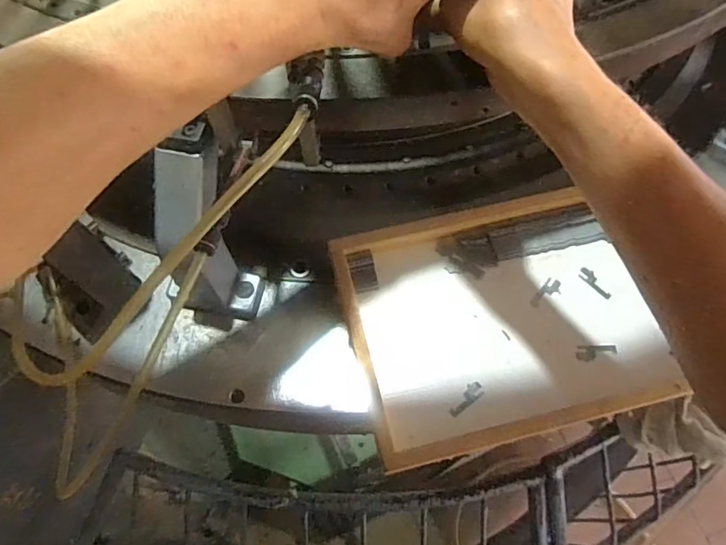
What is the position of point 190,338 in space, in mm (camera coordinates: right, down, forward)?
(-152, 58, 460)

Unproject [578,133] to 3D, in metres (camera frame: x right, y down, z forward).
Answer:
(0.109, -0.071, 0.265)

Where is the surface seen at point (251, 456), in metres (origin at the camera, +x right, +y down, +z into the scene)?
(-0.274, 0.451, 1.277)

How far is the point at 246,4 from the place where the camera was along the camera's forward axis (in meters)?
0.23

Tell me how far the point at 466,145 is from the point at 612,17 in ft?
0.63

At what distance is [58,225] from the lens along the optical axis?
0.22m

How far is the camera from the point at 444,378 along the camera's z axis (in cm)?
43.5

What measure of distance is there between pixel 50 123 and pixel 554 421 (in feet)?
1.24

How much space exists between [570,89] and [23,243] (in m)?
0.26

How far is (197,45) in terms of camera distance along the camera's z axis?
0.22 m

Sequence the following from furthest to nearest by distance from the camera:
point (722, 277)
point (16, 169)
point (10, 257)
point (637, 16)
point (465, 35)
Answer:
point (637, 16)
point (465, 35)
point (722, 277)
point (10, 257)
point (16, 169)

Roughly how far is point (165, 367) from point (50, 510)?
390 millimetres

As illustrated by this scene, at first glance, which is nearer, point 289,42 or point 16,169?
point 16,169

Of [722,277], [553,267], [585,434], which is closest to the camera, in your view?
[722,277]

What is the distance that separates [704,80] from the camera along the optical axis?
0.58 meters

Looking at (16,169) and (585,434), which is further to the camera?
(585,434)

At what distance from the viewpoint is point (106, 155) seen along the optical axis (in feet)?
0.71

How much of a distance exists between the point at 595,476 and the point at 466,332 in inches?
34.46

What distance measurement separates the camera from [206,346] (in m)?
0.46

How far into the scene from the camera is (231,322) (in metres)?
0.46

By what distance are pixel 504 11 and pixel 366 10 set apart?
0.07 m

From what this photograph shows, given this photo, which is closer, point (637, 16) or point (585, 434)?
point (637, 16)

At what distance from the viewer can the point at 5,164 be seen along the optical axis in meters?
0.19
